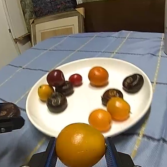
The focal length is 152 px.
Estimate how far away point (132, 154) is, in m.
0.20
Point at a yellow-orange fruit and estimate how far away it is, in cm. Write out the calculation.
Pixel: (80, 145)
Opposite edges: (55, 146), (105, 146)
Size in the image = 105 - 55 = 50 px
Real size ≈ 3.6 cm
Distance = focal length × real size / size in the image = 152 × 3.6 / 50 = 10.9 cm
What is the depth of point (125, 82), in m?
0.31
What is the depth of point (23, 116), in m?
0.33
